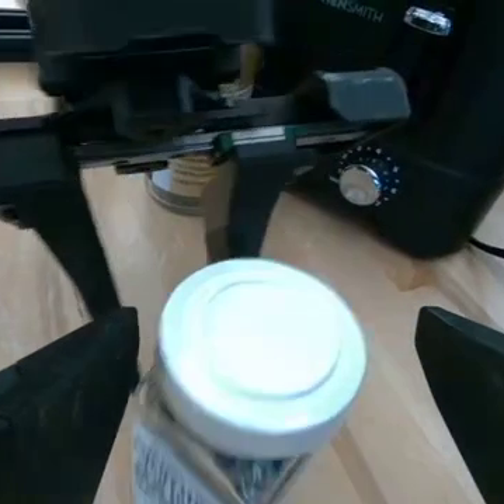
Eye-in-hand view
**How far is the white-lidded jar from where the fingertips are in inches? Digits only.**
0.9

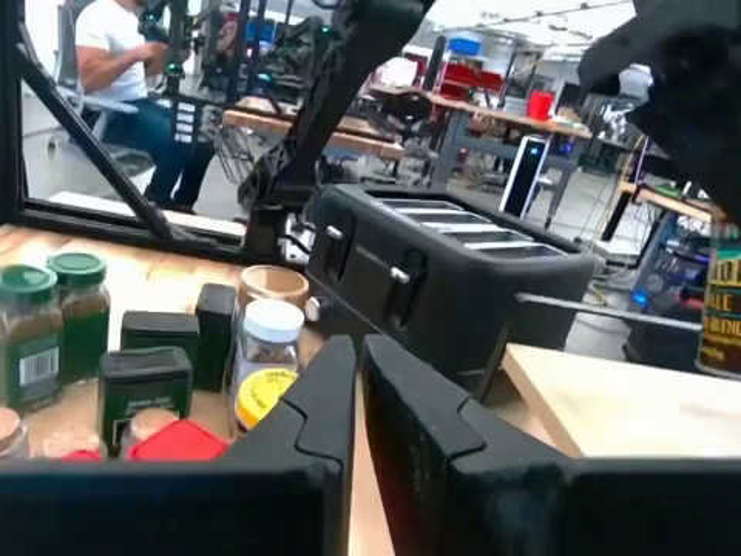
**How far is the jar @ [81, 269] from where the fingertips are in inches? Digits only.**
13.1

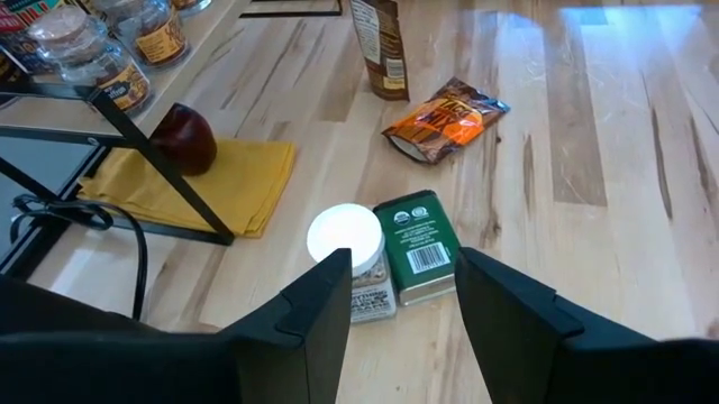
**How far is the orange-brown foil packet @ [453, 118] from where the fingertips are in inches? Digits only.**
12.1

